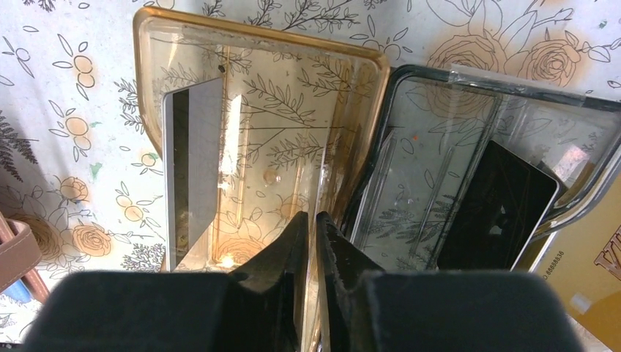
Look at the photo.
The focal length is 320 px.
the depth at the credit cards at x=192, y=169?

14.8 centimetres

More than 20 centimetres between the camera and the tray at x=257, y=33?

nope

What's the distance between the tray at x=257, y=33 and point x=521, y=323?

9.1 centimetres

Give me the depth of point x=95, y=147.

18.6 centimetres

How far back from the lens is point x=402, y=138?

17.3 centimetres

Are the camera and point x=406, y=266 separated by more than 41 centimetres?

nope

Guess how far point x=340, y=176 is from the lens.

18.4 centimetres

